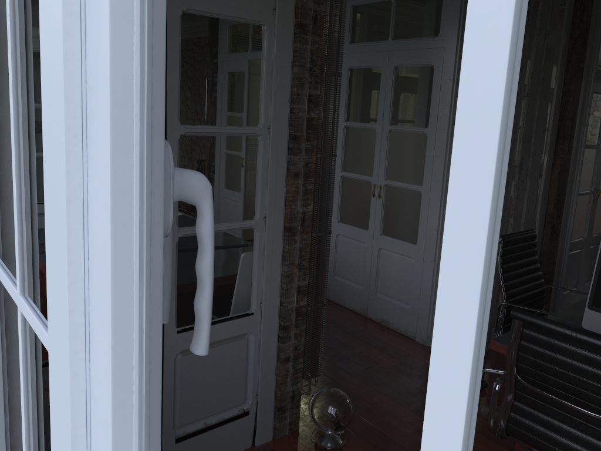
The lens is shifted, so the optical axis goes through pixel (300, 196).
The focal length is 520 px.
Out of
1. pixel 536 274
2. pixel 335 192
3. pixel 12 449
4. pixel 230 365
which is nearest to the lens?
pixel 12 449

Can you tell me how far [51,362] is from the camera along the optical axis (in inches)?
19.1

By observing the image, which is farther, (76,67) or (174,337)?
(174,337)

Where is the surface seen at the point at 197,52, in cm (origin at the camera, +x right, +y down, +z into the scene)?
(-42, -59, 211)

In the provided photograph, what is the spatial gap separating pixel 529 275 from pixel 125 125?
3.35 meters

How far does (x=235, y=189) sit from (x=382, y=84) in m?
2.15

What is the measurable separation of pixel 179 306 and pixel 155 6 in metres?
2.03

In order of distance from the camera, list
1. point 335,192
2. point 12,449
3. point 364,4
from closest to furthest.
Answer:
point 12,449 → point 364,4 → point 335,192

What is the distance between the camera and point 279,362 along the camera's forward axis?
2.65m

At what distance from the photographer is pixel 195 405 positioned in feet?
7.86

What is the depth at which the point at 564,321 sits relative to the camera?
262 centimetres

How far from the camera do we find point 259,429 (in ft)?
8.67

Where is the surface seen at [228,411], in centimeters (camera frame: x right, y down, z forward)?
(-35, 105, 253)

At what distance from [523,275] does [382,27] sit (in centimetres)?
213

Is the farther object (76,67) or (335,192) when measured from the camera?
(335,192)

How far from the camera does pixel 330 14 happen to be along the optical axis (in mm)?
2452

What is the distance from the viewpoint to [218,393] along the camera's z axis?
8.09 ft

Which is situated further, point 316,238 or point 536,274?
point 536,274

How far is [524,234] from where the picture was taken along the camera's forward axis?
3.26 meters

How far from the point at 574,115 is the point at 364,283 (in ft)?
6.97

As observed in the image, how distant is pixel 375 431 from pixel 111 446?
2.71m

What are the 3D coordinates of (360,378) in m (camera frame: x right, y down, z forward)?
(0.39, 1.18, 3.38)

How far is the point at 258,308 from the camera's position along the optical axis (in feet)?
8.27
